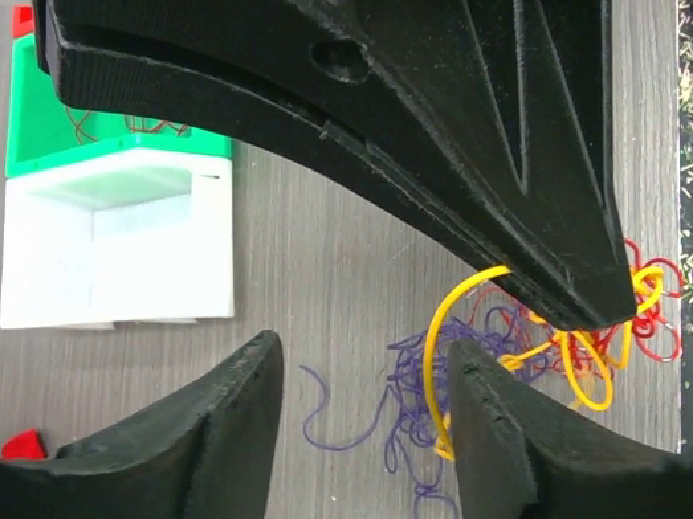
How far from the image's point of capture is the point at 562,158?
4.57 inches

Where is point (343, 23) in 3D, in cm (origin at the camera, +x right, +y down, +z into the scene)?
(0.0, -3.5, 8.6)

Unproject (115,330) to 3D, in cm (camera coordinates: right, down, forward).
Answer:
(-20.0, 6.2, 50.5)

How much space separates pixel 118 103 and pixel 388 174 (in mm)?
52

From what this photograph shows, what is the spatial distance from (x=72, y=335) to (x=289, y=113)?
494mm

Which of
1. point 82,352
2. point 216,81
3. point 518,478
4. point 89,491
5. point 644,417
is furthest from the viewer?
point 82,352

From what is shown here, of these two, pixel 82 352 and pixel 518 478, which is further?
pixel 82 352

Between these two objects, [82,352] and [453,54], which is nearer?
[453,54]

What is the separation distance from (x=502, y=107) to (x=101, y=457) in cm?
9.0

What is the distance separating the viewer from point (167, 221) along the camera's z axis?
0.494m

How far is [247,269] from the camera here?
455mm

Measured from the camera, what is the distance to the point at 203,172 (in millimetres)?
430

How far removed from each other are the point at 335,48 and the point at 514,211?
4.4 centimetres

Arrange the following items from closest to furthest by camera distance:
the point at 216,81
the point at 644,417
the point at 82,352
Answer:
the point at 216,81 → the point at 644,417 → the point at 82,352

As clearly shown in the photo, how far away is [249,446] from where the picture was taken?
10.7cm

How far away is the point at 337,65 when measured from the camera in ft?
0.308

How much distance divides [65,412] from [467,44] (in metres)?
0.525

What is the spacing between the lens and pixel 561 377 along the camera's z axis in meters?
0.345

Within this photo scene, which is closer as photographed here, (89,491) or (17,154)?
(89,491)

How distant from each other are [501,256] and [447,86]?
35mm

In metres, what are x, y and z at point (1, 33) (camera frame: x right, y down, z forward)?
(-0.368, -0.242, 0.632)

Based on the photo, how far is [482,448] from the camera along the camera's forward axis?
0.098 m

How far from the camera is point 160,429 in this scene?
0.276 ft
